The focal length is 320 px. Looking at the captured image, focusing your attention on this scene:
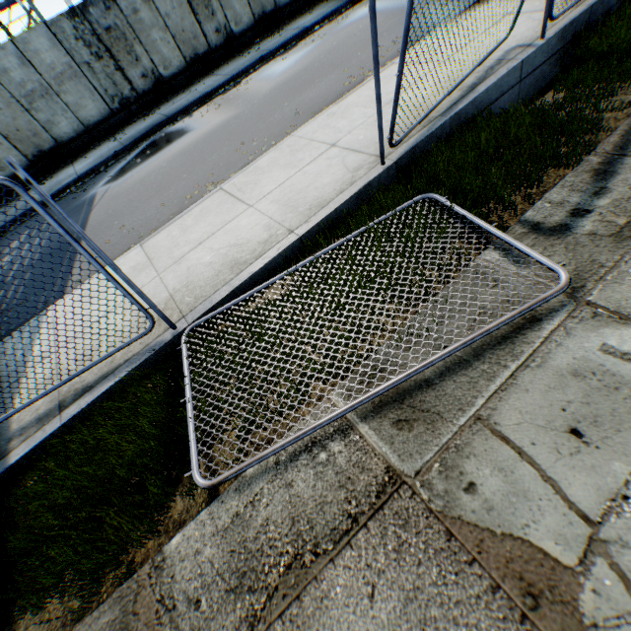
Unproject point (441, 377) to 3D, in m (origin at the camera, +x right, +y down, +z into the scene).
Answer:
(1.02, 0.50, 2.55)

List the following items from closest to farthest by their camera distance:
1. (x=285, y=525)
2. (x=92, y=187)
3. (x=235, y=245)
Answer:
1. (x=285, y=525)
2. (x=235, y=245)
3. (x=92, y=187)

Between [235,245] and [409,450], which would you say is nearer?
[409,450]

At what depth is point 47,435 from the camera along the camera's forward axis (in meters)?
3.71

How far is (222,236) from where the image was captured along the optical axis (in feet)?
16.6

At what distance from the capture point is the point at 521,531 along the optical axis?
1854mm

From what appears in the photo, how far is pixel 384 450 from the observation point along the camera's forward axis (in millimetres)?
2371

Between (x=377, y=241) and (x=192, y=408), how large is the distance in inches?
108

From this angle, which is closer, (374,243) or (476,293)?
(476,293)

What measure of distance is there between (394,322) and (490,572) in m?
1.99

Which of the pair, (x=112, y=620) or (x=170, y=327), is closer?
(x=112, y=620)

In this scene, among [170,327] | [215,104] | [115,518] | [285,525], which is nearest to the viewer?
[285,525]

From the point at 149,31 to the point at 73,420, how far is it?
15243 mm

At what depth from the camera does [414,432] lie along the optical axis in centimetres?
237

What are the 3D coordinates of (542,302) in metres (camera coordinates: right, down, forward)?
(1.84, -0.11, 2.55)

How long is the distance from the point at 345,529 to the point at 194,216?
5527 millimetres

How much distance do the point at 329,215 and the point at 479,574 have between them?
4001 mm

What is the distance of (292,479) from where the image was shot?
8.10ft

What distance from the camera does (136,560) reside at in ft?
8.81

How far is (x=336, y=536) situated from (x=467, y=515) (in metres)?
0.87

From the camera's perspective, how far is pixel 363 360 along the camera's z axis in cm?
309

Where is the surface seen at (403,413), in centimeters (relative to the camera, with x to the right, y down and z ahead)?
(69, 77, 248)

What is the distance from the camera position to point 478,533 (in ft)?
6.27
